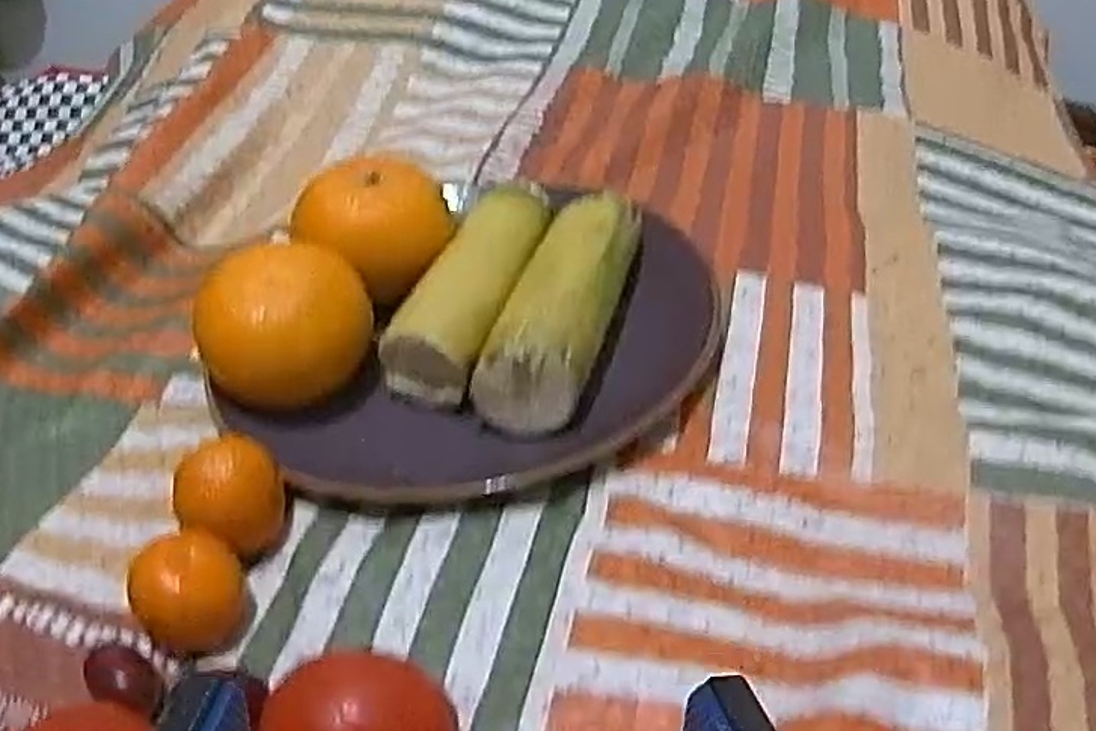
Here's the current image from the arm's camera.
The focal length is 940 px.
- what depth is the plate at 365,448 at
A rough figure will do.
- 32 cm
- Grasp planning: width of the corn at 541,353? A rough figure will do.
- 3 cm
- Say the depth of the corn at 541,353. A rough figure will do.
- 29 cm
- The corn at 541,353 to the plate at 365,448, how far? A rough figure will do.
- 7 cm
